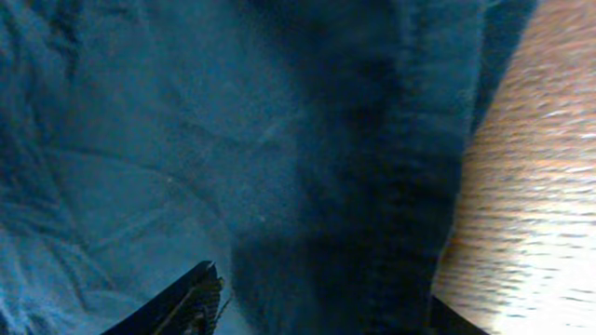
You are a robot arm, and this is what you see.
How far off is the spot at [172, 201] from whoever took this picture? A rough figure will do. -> 156 mm
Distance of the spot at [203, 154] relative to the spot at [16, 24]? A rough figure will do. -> 163 mm
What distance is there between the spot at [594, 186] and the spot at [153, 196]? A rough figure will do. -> 174 mm
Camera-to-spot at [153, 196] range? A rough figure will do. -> 162 mm
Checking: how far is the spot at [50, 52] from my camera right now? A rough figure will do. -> 182 mm
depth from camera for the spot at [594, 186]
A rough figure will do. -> 71 mm
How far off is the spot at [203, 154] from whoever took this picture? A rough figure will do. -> 143 mm
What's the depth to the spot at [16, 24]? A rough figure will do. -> 189 mm
